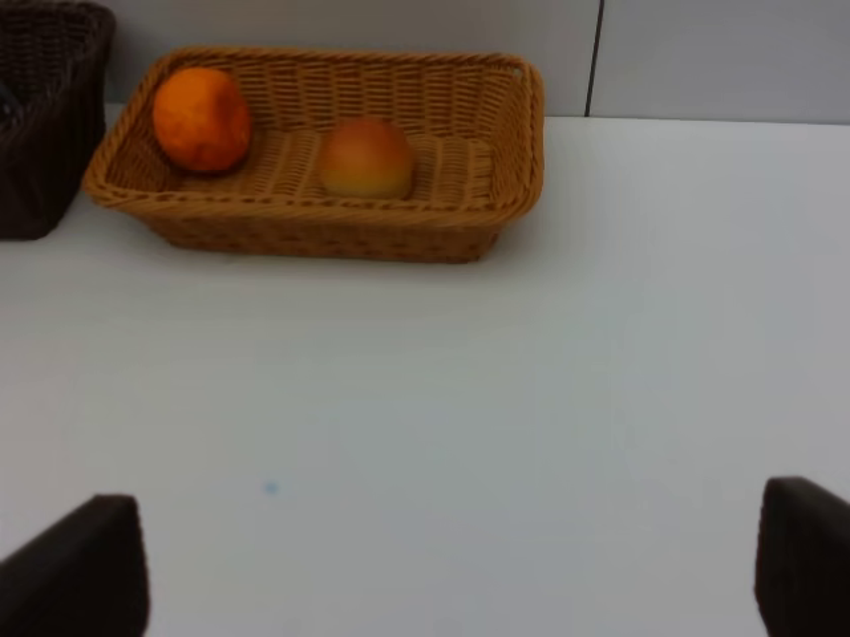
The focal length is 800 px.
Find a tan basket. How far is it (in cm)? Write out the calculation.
Location: (513, 201)
Edges: (99, 147), (541, 160)
Apparent size = √((541 - 99)² + (160 - 147)²) = 442 px
Actual size ≈ 29.3 cm
Distance = focal length × actual size / apparent size = 800 × 29.3 / 442 = 53.0 cm
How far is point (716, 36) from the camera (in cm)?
59.6
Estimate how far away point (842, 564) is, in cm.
9.7
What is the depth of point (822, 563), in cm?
10.1
